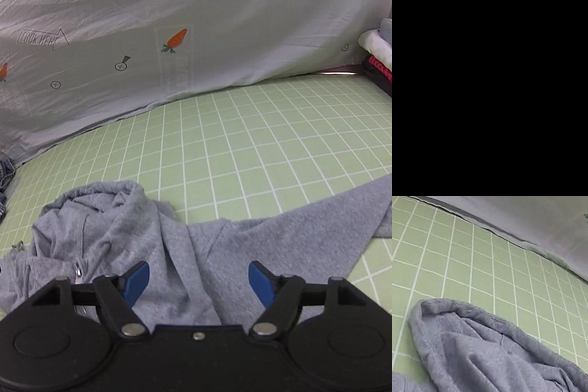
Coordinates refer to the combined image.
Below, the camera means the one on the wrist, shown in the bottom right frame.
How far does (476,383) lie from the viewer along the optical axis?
0.765 ft

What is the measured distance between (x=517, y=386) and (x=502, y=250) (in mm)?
301

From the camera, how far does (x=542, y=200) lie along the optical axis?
1.687 ft

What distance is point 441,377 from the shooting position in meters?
0.23

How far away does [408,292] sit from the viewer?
31.4 centimetres

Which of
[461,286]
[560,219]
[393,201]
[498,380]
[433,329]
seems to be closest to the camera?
[498,380]

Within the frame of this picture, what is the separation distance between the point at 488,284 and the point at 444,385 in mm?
205

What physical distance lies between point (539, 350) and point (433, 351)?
136mm

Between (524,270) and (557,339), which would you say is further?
(524,270)

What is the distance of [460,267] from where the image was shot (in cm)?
39.9

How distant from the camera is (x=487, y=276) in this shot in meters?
0.42

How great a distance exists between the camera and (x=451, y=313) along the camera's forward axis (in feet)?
1.00

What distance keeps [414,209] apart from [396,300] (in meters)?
0.23

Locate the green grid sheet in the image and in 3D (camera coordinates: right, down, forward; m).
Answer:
[398,245], at (-0.125, -0.072, 0.366)

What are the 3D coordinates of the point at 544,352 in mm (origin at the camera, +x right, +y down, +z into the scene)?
(67, 68, 321)

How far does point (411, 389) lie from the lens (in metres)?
0.22

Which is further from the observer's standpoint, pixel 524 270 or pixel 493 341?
pixel 524 270

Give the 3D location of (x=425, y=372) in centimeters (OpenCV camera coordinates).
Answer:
(-6.3, 7.7, 25.1)
